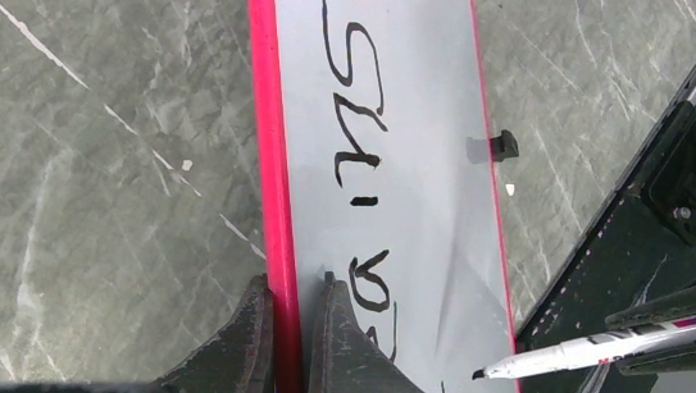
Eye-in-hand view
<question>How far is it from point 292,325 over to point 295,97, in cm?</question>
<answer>6.5 cm</answer>
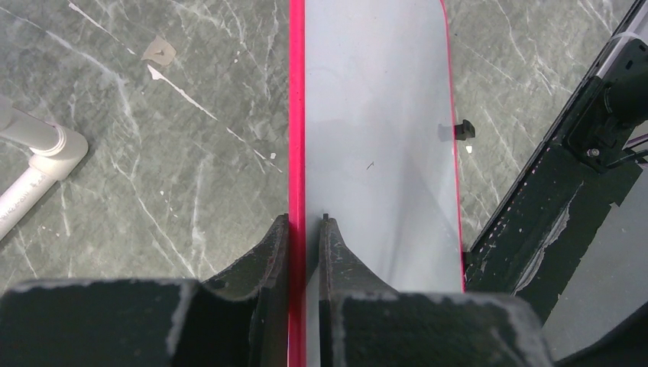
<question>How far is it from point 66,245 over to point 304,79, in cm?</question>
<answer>34.1 cm</answer>
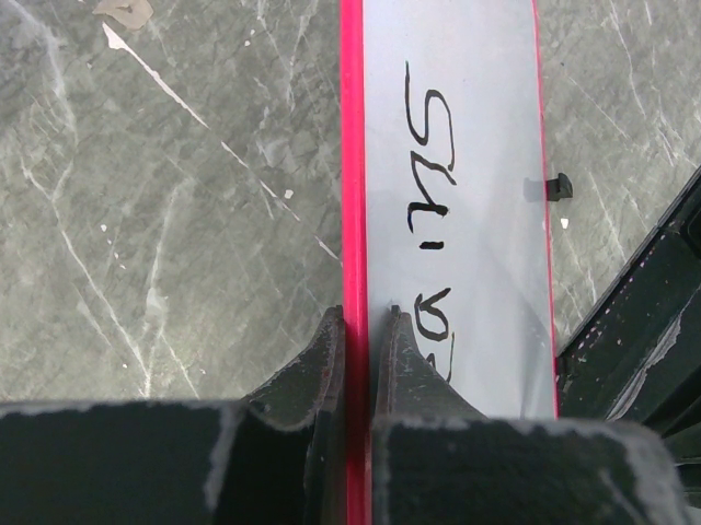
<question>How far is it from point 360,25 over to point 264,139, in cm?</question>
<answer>23.0 cm</answer>
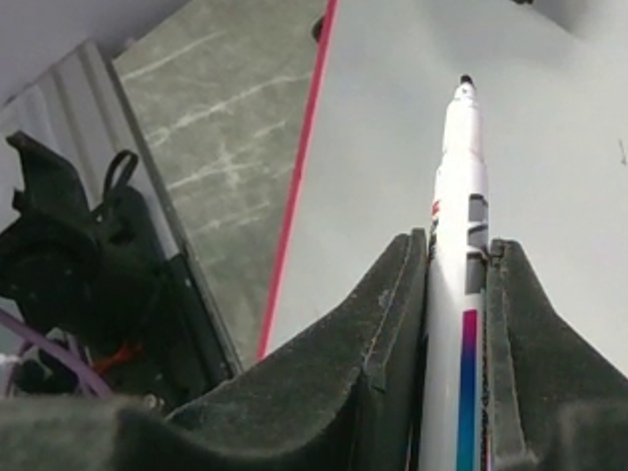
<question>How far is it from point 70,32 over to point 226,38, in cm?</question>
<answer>16.6 cm</answer>
